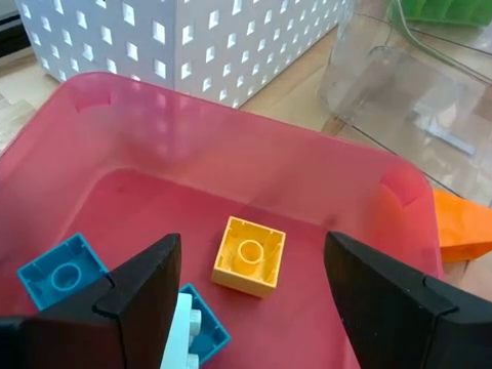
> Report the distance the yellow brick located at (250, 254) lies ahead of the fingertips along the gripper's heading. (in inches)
2.2 in
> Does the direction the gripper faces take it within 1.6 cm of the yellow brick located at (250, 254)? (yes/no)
no
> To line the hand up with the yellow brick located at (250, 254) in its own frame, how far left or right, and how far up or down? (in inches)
0.1 in to the right, 1.5 in down
